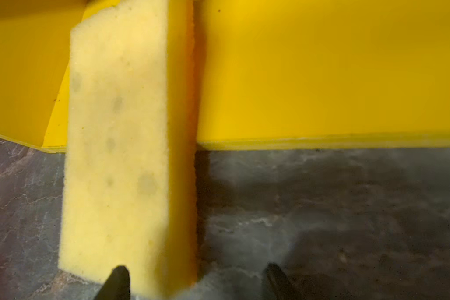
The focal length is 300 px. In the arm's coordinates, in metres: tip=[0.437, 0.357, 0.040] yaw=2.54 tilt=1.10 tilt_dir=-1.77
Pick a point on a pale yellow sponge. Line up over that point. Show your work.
Pale yellow sponge: pixel (128, 195)
Where the gripper would land: (225, 281)
Offset right in the image ≈ -0.026 m
Offset up in the image ≈ 0.028 m
Image right, in the arm's axes = (cos(yaw), sin(yaw)) = (cos(2.54), sin(2.54)) = (-0.824, 0.566)
Image up, in the arm's axes = (-sin(yaw), cos(yaw)) = (-0.566, -0.824)
Move = offset right × image right + offset up × image up = -0.026 × (-0.824, 0.566) + 0.028 × (-0.566, -0.824) = (0.006, -0.038) m
Target = tip + move = (0.437, 0.357) + (0.006, -0.038) = (0.443, 0.319) m
Length of the move = √(0.006² + (-0.038)²) = 0.038 m
Already lined up (within 0.02 m)? 0.038 ≥ 0.02, so no
